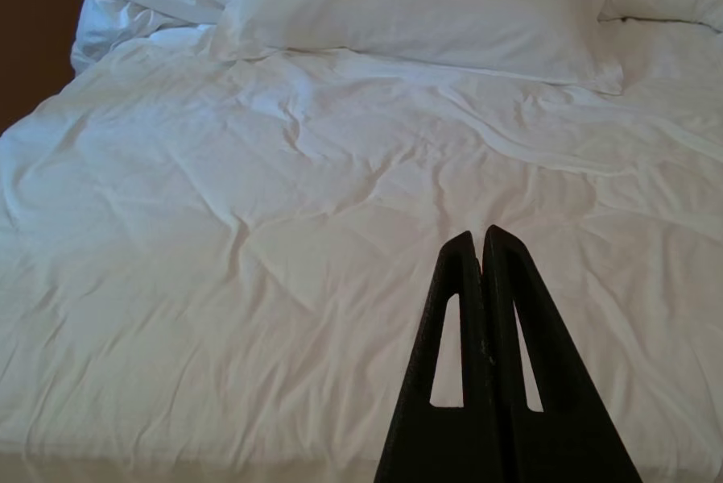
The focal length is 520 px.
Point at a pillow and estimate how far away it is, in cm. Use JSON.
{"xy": [501, 22], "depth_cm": 92.8}
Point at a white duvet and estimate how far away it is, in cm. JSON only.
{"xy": [179, 242], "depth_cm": 62.9}
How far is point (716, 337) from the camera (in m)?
0.499
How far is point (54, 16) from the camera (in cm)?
181.8
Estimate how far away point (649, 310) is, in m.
0.526
